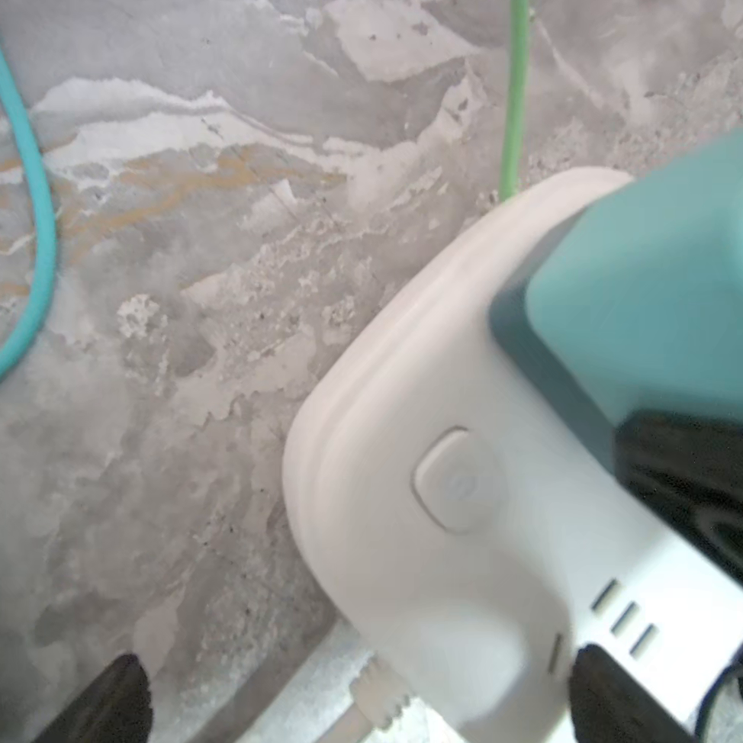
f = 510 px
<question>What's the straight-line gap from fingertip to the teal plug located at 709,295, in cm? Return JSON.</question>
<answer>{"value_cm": 8.1}</answer>
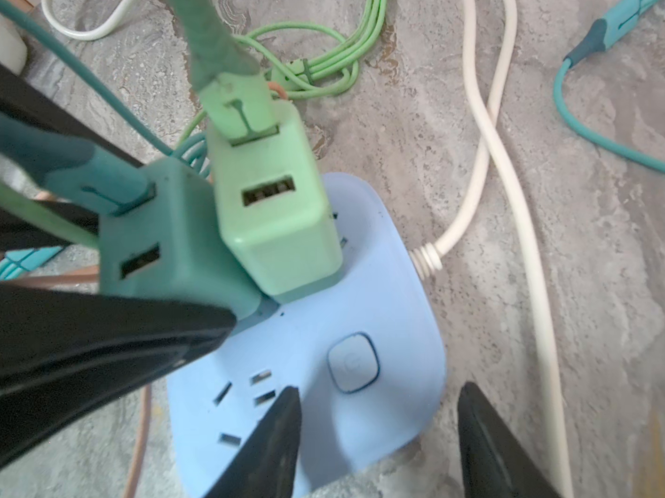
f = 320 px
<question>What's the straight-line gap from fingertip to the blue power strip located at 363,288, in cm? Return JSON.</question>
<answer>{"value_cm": 3.2}</answer>
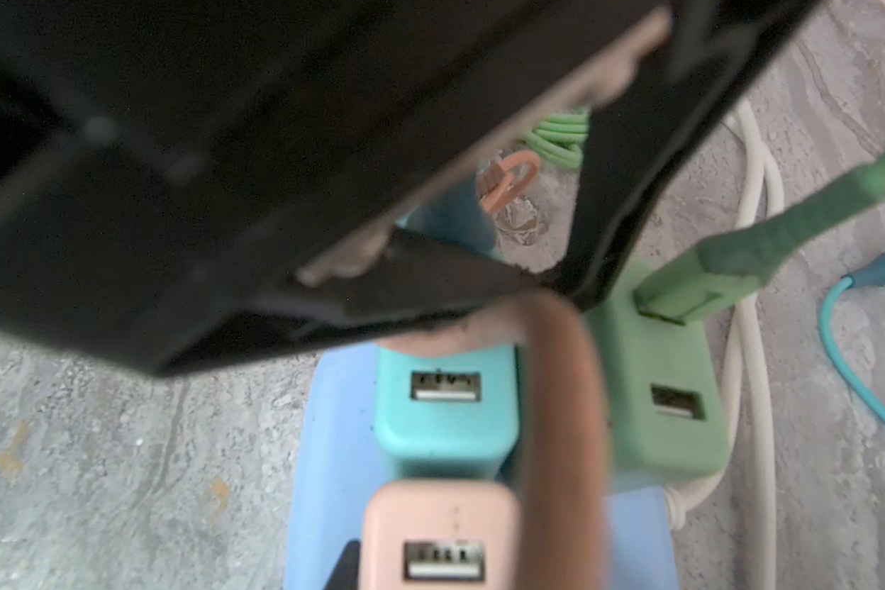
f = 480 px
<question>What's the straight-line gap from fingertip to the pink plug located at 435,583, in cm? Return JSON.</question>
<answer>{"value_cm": 2.8}</answer>
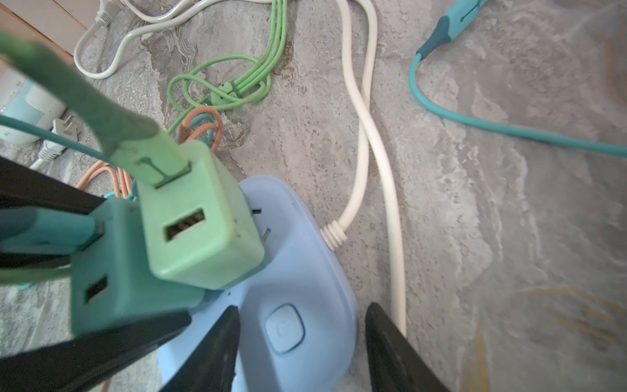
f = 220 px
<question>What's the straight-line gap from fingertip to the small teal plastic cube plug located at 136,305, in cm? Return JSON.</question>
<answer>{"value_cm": 5.8}</answer>
